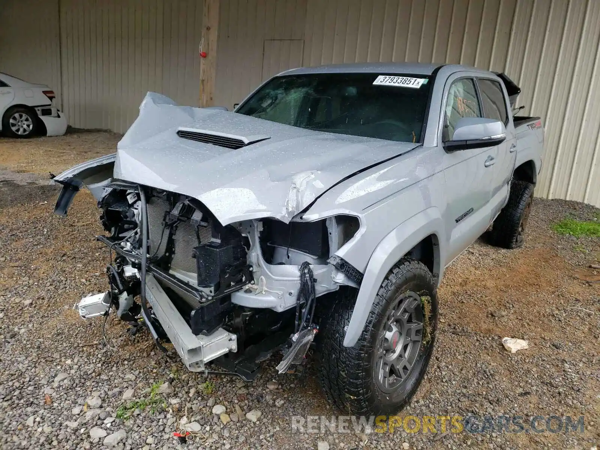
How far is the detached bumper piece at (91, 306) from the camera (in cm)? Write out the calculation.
Opposite edges: (76, 308), (110, 303)
Actual span ≈ 20.8 cm
Apparent span = sqrt((110 - 76)^2 + (308 - 303)^2) = 34 px
Focal length ≈ 470 px
Depth = focal length * actual span / apparent span = 470 * 20.8 / 34 = 287.5 cm
